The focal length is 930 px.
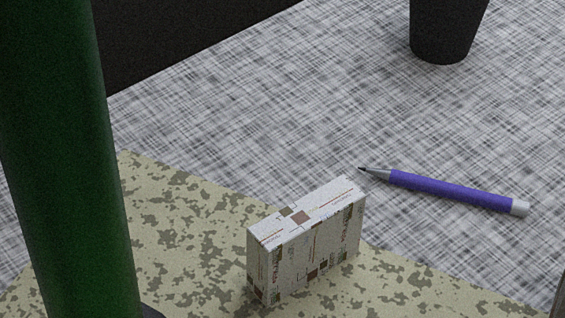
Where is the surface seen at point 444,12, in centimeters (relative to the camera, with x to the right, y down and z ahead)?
(13.9, -12.5, 79.6)

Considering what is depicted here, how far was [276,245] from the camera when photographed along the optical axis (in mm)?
617

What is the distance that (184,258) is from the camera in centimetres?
69.0

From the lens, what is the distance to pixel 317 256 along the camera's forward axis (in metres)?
0.661

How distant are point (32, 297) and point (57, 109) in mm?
357

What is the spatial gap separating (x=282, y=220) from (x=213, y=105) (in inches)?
7.97

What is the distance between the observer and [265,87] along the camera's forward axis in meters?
0.821

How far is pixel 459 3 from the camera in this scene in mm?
785

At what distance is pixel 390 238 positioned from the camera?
2.328 ft

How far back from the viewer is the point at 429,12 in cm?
80.4

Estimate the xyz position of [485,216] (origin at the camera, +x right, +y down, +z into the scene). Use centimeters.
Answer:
(15.9, 4.5, 72.7)

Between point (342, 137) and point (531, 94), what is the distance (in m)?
0.180

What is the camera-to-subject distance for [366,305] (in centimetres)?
66.7

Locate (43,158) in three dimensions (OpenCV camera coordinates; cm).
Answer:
(-9.2, 0.0, 35.6)

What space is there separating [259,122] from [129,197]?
0.133 m

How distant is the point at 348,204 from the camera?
64.4 cm
